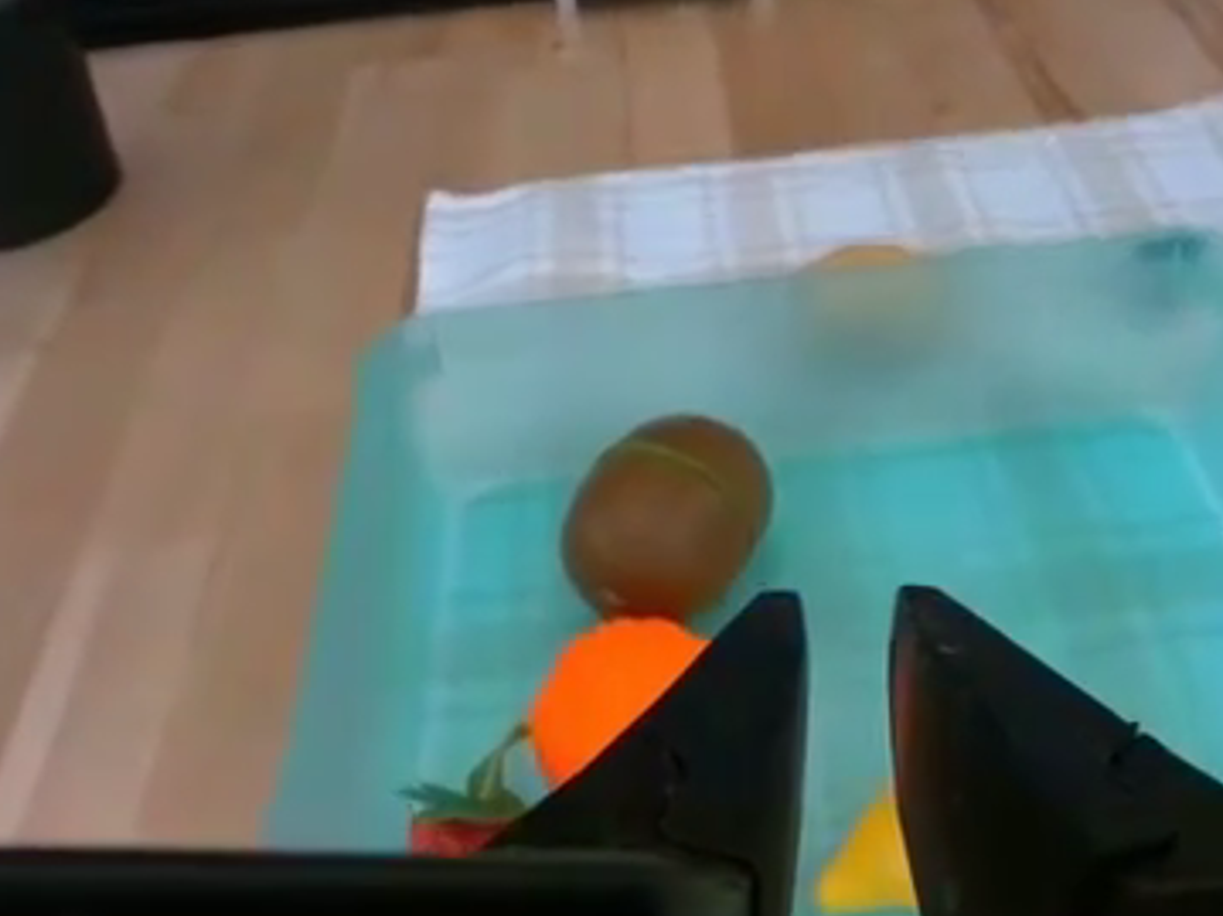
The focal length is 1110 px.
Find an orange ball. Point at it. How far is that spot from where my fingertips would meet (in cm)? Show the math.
Where the fingertips would meet: at (850, 640), depth ≈ 11.0 cm
Orange ball: at (621, 662), depth ≈ 26.7 cm
Ahead = object depth - fingertip depth = 26.7 - 11.0 = 15.7 cm
Right of the fingertips ≈ -4.1 cm
Down from the fingertips ≈ 3.3 cm
Distance = √(ahead² + right² + down²) = √(15.7² + (-4.1)² + 3.3²) = 16.6 cm
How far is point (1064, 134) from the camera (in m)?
0.487
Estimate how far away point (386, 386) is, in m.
0.312
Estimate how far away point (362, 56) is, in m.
0.586
